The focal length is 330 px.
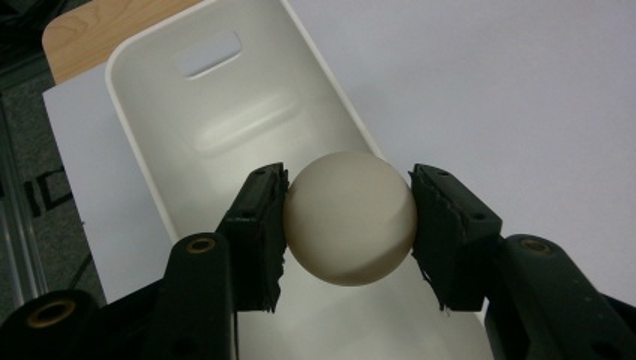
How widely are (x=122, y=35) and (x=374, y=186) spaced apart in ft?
1.074

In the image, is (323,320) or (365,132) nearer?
(365,132)

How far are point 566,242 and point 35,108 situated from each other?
149.4cm

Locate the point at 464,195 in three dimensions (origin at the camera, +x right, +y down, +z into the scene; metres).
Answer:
(0.037, 0.004, 0.081)

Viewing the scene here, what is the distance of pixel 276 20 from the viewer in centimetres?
17.8

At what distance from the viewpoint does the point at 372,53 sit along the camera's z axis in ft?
0.847

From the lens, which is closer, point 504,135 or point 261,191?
point 261,191

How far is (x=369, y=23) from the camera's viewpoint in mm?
266

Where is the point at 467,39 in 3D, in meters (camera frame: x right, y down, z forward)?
(0.117, -0.111, 0.255)

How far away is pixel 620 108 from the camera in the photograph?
0.759 feet

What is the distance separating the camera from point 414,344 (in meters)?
0.201

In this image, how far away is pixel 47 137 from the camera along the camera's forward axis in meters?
1.091

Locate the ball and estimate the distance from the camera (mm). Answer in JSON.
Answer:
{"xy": [348, 219], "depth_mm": 88}

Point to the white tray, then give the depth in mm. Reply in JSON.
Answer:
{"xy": [149, 113], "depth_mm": 188}

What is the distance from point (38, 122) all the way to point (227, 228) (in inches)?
55.68

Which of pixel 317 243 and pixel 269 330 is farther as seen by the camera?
pixel 269 330

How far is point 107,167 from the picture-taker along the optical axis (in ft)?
0.829

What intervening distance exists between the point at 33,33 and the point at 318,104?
140.0cm

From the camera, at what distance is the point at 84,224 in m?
0.243
